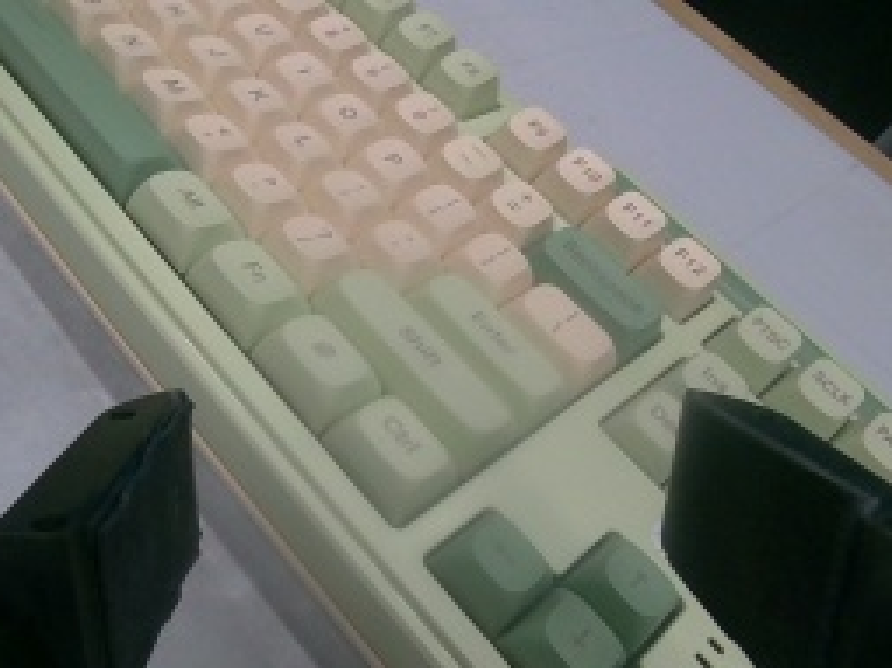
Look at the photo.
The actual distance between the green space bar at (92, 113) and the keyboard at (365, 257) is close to 7.0 cm.
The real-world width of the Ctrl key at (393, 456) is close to 2.2 cm.
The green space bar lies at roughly 17.1 cm from the camera.
